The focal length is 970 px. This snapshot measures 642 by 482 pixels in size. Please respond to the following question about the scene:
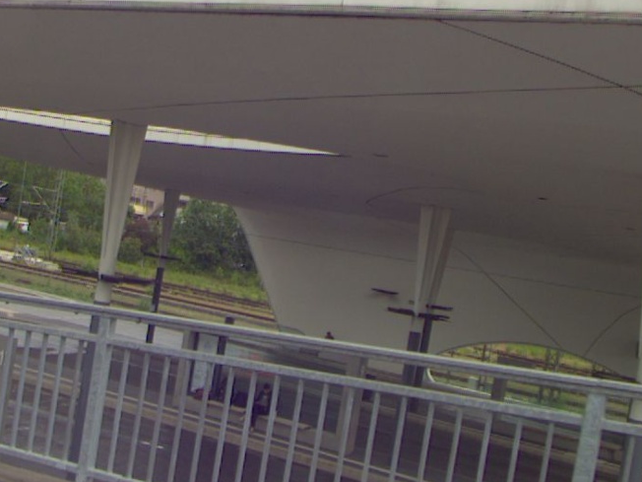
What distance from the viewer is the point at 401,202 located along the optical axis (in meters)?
26.2

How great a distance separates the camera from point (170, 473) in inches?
833

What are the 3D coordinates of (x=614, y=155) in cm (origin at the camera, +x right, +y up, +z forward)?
(352, 98, 1250)

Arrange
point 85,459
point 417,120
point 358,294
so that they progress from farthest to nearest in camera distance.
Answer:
point 358,294 → point 85,459 → point 417,120

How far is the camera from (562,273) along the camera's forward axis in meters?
44.6

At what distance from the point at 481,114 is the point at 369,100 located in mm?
1363

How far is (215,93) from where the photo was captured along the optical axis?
1334 cm

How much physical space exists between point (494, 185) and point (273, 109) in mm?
6026

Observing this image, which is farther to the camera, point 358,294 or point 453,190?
point 358,294

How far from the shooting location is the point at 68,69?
547 inches

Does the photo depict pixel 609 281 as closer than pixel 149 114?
No

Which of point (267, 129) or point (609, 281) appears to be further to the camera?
point (609, 281)

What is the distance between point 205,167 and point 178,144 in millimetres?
1588

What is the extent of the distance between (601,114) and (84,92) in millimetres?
7604

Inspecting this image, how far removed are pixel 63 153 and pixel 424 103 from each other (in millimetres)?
20164

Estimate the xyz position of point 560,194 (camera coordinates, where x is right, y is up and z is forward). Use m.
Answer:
(4.18, 0.77, 18.01)

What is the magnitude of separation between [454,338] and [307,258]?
8.38m

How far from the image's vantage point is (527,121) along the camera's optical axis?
38.6ft

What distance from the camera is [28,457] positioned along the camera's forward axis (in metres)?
19.8

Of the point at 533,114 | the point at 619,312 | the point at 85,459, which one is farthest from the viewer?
the point at 619,312

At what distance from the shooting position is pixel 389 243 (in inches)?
1884

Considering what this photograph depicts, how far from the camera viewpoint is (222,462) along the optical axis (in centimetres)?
2307

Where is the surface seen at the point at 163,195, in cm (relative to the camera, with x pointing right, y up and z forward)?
(-666, 185, 4065)
